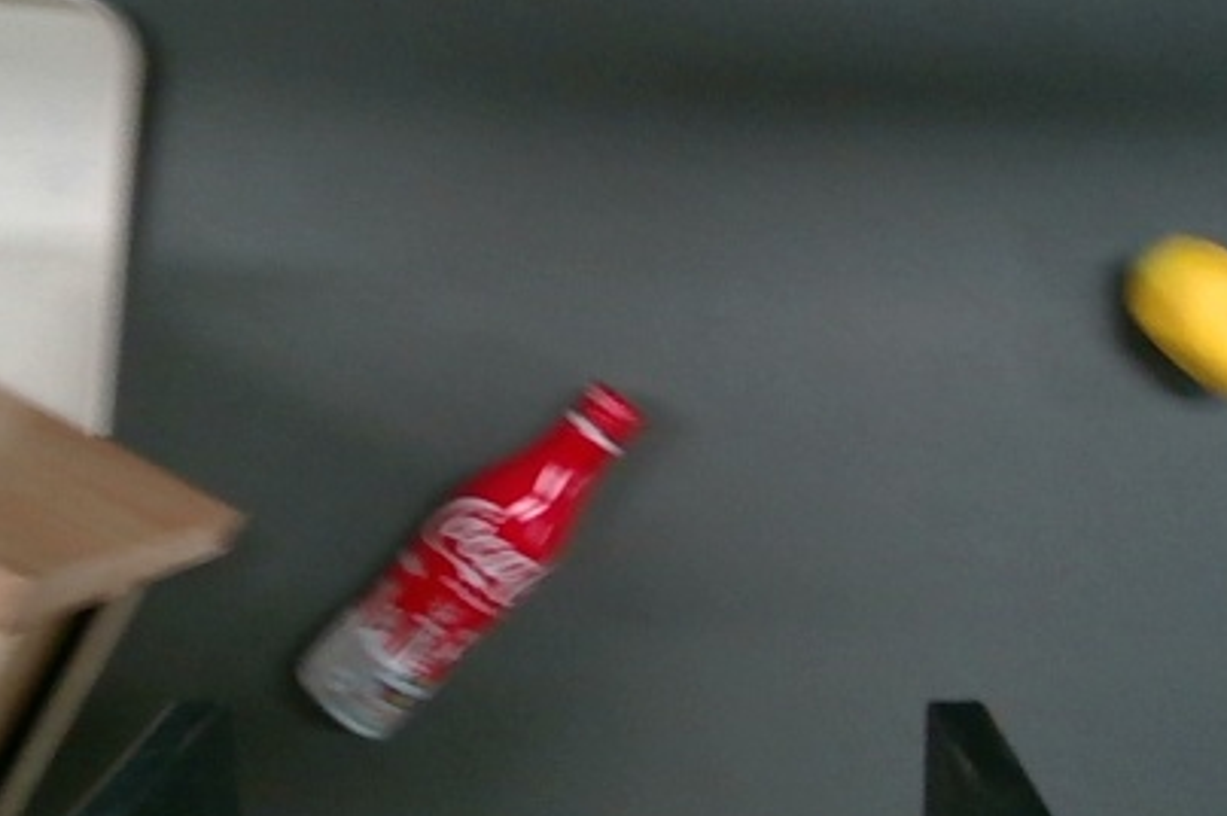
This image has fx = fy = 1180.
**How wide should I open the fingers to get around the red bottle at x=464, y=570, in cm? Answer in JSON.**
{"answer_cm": 5.4}

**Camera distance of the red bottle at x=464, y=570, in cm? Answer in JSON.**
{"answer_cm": 49.6}

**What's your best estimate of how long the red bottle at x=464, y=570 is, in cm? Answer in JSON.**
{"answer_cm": 19.6}

